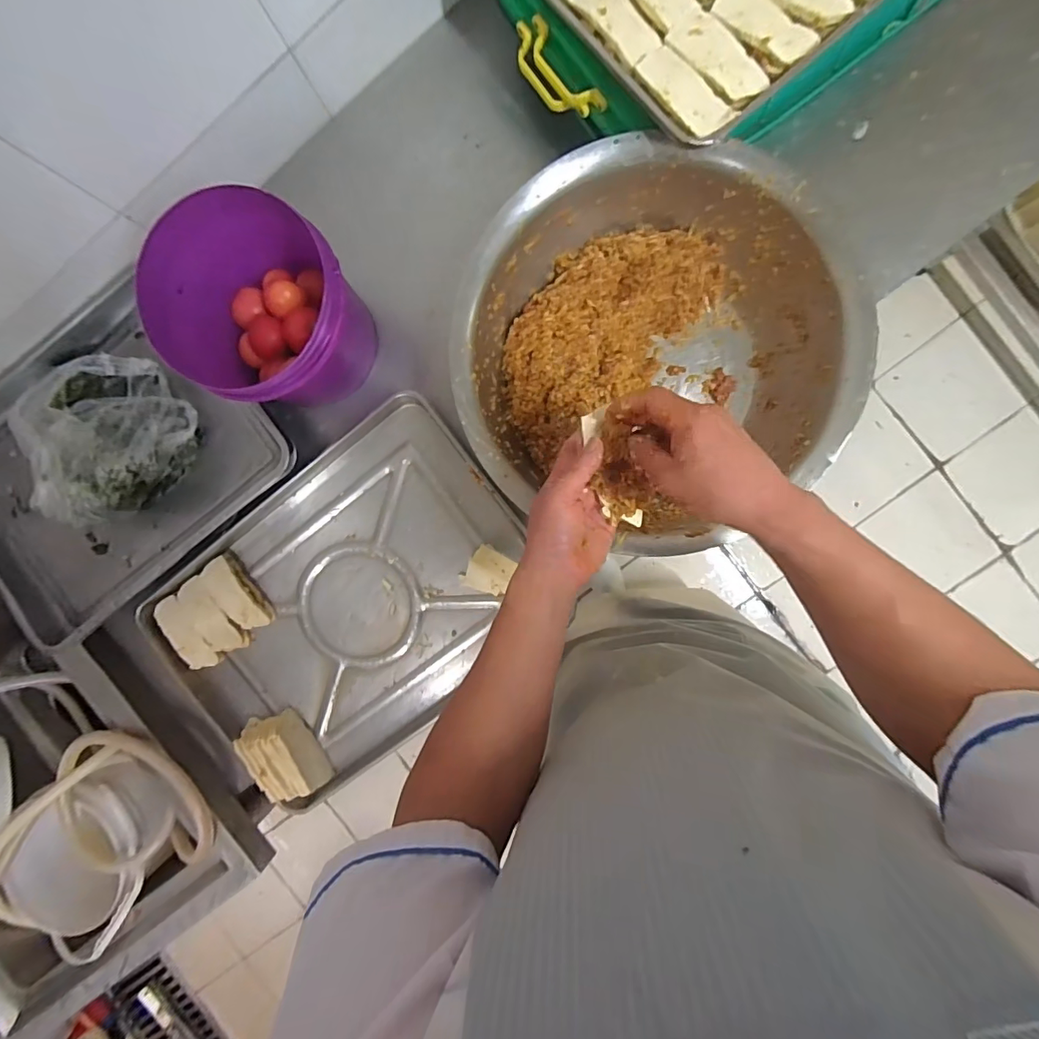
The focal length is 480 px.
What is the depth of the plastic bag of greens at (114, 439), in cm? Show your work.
Opposite edges: (7, 424), (198, 424)
Actual size ≈ 26.6 cm
Apparent size = 198 - 7 = 191 px
Distance = focal length * actual size / apparent size = 480 * 26.6 / 191 = 66.8 cm
